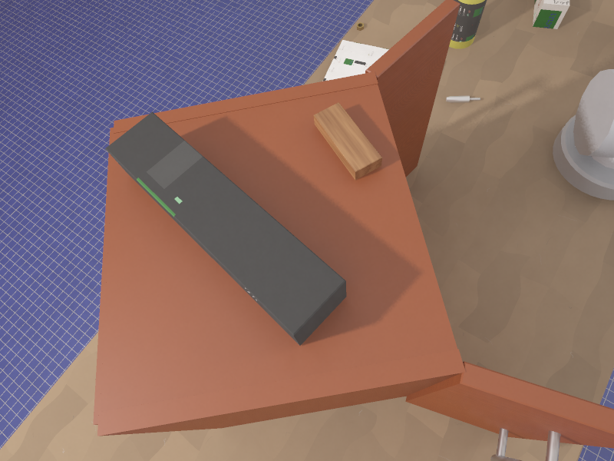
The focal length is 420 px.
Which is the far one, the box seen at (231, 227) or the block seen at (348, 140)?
The block sits farther back.
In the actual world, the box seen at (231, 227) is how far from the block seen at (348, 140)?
roughly 4.6 inches
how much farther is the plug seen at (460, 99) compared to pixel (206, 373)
That's about 16.1 inches.
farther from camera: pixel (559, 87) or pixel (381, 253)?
Pixel (559, 87) is deeper.
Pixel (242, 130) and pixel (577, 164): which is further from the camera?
Farther: pixel (577, 164)
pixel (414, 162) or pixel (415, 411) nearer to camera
Pixel (415, 411), it seems.
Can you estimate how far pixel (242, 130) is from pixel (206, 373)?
Around 7.7 inches.
